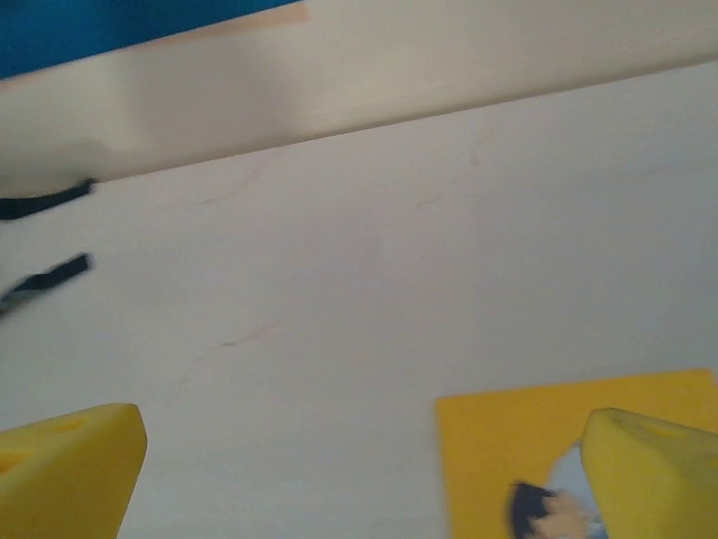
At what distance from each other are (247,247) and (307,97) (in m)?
0.163

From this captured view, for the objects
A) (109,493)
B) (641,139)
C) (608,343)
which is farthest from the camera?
(641,139)

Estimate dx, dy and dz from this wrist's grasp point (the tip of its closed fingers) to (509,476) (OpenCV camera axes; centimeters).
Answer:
(7.8, 7.4, 13.3)

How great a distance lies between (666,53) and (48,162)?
2.078ft

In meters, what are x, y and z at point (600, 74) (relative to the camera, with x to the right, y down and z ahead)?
(0.227, -0.182, 0.407)

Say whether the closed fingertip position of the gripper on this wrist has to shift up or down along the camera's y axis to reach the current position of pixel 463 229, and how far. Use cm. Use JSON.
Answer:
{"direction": "up", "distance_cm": 6.4}

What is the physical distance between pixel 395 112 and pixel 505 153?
124mm

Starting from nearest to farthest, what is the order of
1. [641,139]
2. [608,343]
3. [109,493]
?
[109,493], [608,343], [641,139]

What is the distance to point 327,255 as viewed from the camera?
353 mm

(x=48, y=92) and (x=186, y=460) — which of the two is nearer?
(x=186, y=460)

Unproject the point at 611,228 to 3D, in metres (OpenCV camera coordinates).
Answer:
(0.179, -0.029, 0.307)

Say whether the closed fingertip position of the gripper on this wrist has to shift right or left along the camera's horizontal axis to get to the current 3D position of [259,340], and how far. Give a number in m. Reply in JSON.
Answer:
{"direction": "left", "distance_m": 0.072}

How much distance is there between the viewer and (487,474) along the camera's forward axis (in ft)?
0.758

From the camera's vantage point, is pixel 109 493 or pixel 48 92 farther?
pixel 48 92

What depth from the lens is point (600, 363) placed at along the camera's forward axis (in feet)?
0.838

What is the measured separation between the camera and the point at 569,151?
14.17 inches

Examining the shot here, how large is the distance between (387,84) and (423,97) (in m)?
0.038

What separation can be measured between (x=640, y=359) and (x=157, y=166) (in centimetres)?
48.4

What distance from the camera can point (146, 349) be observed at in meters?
0.341

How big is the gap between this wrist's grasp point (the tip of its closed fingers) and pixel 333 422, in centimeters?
18.9

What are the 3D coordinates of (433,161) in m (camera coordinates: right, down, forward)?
(0.068, -0.096, 0.390)

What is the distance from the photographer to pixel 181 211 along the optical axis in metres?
0.432

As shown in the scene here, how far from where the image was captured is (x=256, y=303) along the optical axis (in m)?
0.342

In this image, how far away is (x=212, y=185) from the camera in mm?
445

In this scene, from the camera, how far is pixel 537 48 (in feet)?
1.278

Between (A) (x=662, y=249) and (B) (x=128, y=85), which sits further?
(B) (x=128, y=85)

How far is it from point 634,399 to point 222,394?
0.822 ft
